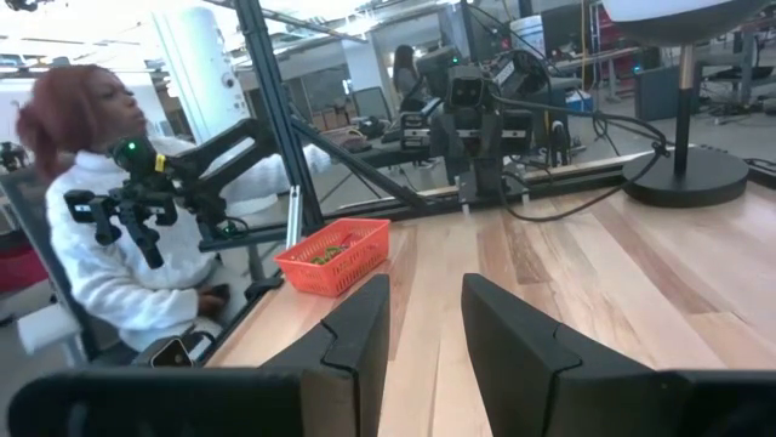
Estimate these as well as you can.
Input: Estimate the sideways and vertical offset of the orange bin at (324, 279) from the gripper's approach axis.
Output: 3.8 in to the left; 7.8 in down.
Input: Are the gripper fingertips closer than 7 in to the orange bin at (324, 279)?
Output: No.
